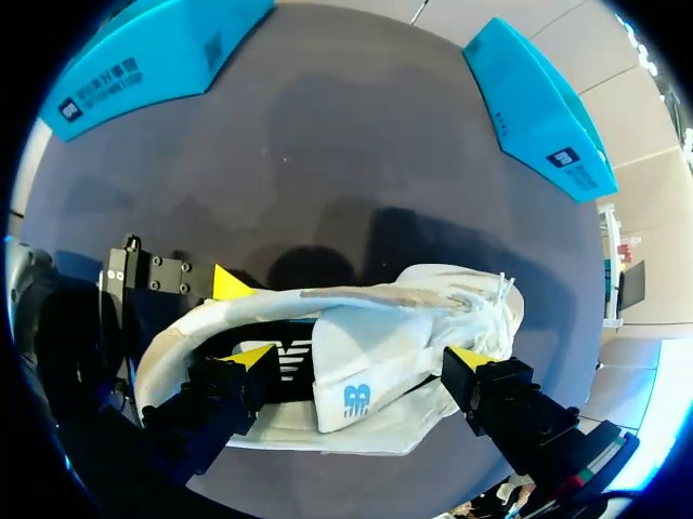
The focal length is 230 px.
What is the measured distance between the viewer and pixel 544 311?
27.5 cm

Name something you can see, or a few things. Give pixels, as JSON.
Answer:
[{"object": "shoe", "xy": [368, 325]}, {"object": "laces", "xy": [499, 306]}, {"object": "blue logo", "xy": [356, 395]}]

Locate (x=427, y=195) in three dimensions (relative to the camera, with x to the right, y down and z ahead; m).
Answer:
(0.067, -0.072, 0.218)

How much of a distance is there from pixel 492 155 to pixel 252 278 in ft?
1.101

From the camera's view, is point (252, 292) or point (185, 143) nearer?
point (252, 292)

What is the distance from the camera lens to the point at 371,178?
20.2 centimetres

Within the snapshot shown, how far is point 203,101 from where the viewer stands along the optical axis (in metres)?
0.155

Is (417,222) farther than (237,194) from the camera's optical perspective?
Yes

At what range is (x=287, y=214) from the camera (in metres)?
0.178

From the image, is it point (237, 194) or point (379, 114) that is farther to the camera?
point (379, 114)

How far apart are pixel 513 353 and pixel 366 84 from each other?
396 millimetres

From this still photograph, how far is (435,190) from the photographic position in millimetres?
222

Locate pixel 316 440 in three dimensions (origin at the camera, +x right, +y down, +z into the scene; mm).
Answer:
(-23, 88, 88)

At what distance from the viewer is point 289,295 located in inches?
3.54

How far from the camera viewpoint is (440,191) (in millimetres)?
224

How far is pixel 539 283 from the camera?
273 millimetres

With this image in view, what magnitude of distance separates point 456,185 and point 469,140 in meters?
0.089

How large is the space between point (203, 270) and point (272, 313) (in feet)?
0.185
